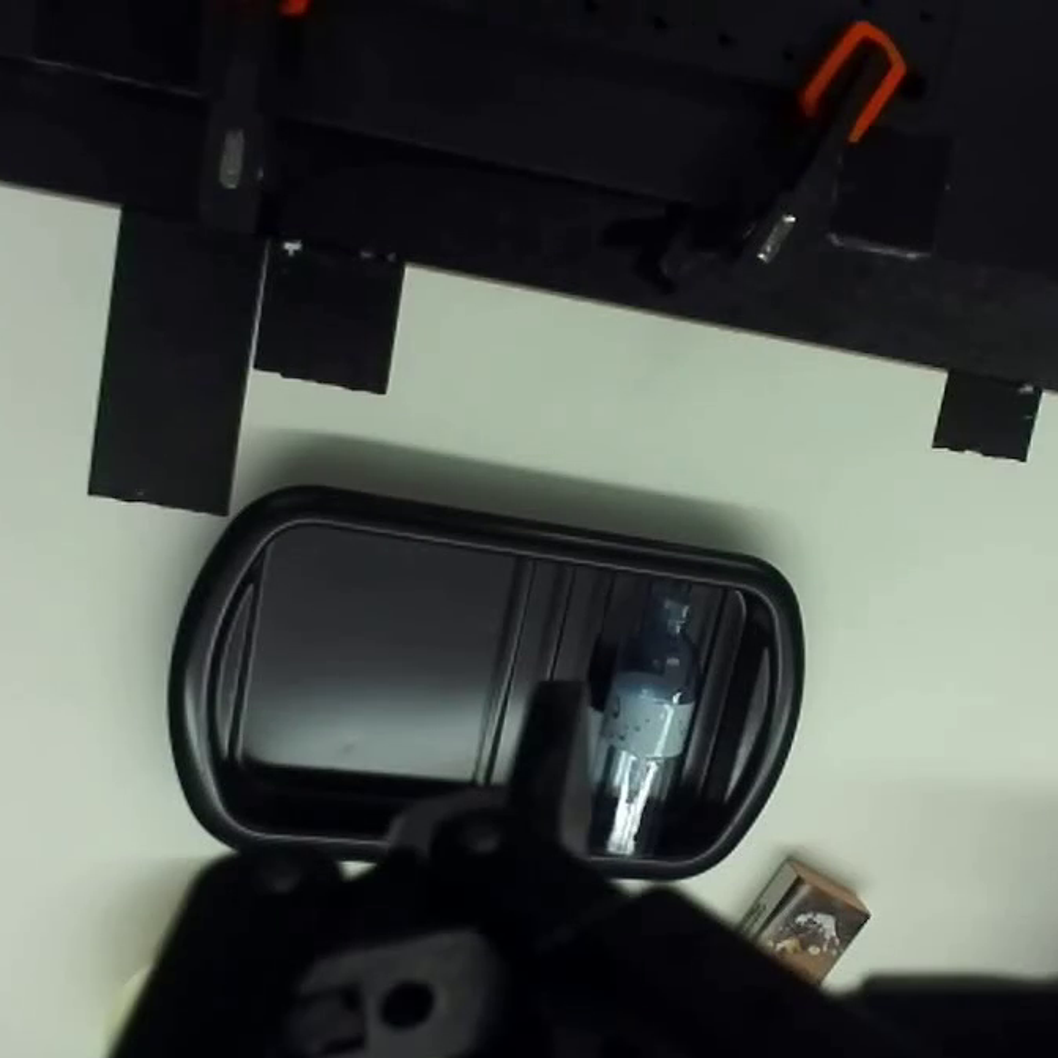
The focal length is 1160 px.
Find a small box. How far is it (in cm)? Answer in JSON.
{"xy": [803, 920], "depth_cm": 53.7}
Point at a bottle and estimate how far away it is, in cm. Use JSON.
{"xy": [648, 704], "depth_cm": 48.0}
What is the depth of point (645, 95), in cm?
43.6
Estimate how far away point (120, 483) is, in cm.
43.3
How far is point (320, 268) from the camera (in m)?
0.430
